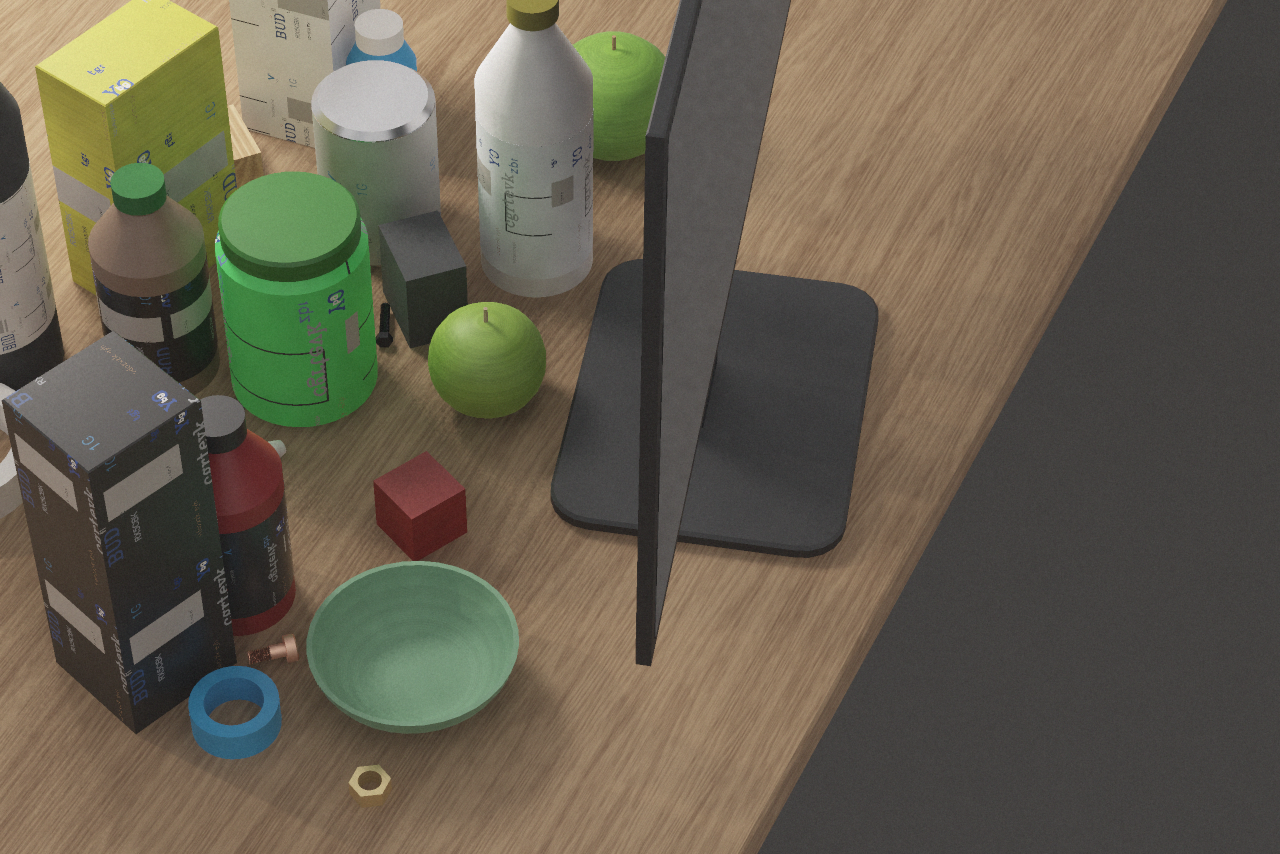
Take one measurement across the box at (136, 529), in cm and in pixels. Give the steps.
Actual size ≈ 10.0 cm
Endpoints: (33, 551), (216, 513)
Size in the image = √((216 - 33)² + (551 - 513)²) = 187 px
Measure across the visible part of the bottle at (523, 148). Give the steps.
Actual size ≈ 6.8 cm
Endpoints: (477, 148), (592, 148)
Size in the image = 592 - 477 = 115 px
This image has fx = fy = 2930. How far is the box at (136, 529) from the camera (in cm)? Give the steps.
Depth = focal length × actual size / size in the image = 2930 × 10.0 / 187 = 156.7 cm
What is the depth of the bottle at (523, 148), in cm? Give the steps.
Depth = focal length × actual size / size in the image = 2930 × 6.8 / 115 = 173.3 cm
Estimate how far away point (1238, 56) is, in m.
3.400
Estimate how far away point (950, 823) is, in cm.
264.7
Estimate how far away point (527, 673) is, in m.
1.589
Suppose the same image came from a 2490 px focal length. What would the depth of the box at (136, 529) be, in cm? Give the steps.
Depth = focal length × actual size / size in the image = 2490 × 10.0 / 187 = 133.2 cm
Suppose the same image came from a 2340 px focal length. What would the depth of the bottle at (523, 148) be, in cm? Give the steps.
Depth = focal length × actual size / size in the image = 2340 × 6.8 / 115 = 138.4 cm
